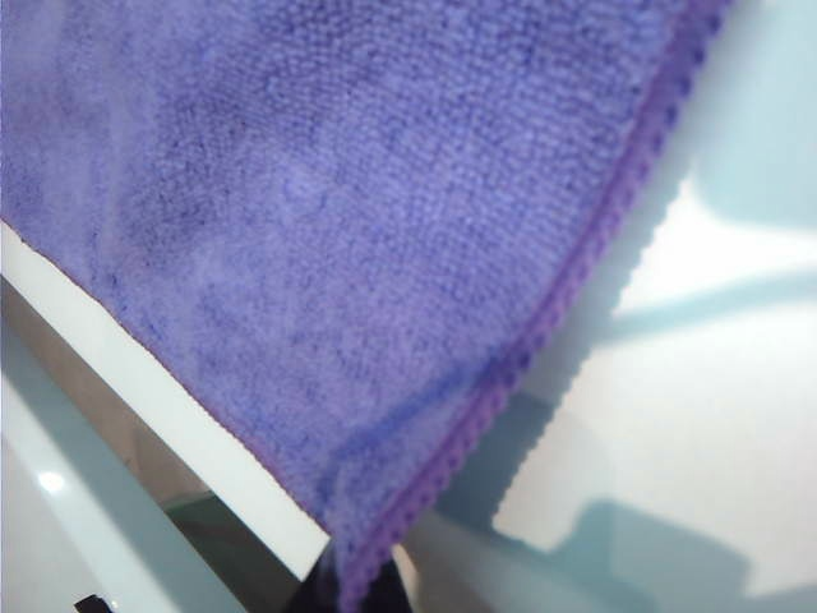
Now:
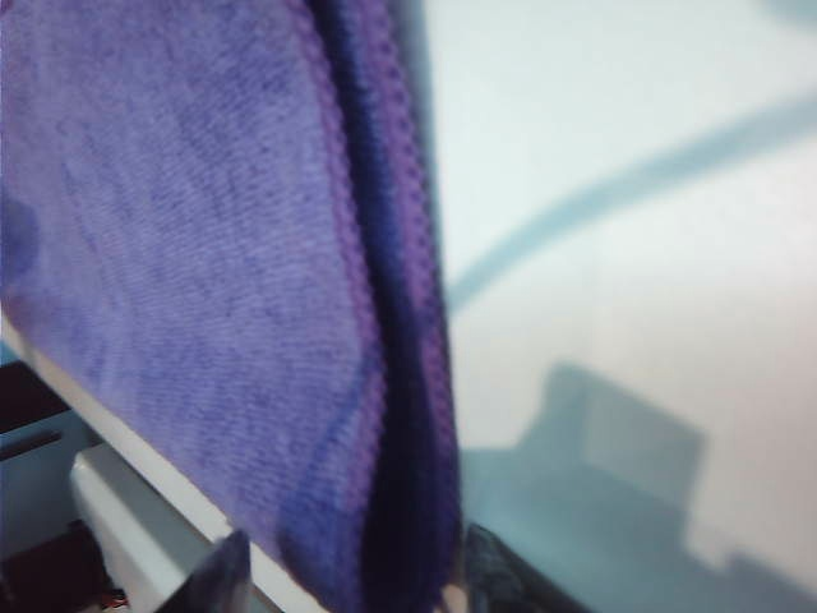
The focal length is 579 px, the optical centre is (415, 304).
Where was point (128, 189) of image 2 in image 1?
out of view
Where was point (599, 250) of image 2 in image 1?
out of view
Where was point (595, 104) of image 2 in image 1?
out of view
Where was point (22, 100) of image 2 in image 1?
out of view
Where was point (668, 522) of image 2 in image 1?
out of view
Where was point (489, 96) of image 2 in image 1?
out of view
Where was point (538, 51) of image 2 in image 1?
out of view
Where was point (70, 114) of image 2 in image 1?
out of view
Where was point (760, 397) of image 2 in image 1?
out of view
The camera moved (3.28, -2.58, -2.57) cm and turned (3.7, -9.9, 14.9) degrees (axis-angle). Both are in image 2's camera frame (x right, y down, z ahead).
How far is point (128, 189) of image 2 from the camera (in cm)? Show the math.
Match in image 1: out of view, so can't triangulate
Depth by eye ~ 15.8 cm
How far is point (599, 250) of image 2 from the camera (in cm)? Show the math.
Match in image 1: out of view, so can't triangulate
Depth by eye ~ 7.0 cm
